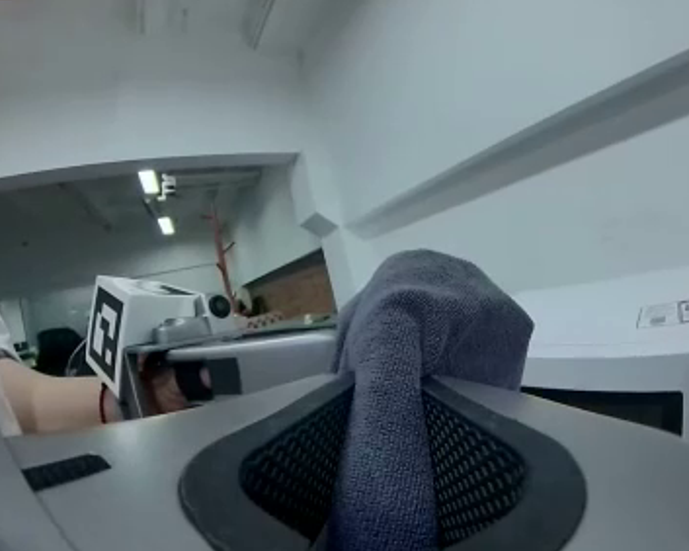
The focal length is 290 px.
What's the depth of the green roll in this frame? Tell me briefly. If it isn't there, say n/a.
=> n/a
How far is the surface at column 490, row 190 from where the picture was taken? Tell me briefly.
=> 4.1 ft or so.
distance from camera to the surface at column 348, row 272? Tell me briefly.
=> Estimated at 7.5 ft.
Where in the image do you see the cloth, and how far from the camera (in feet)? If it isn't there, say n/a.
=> column 426, row 313, 0.4 ft
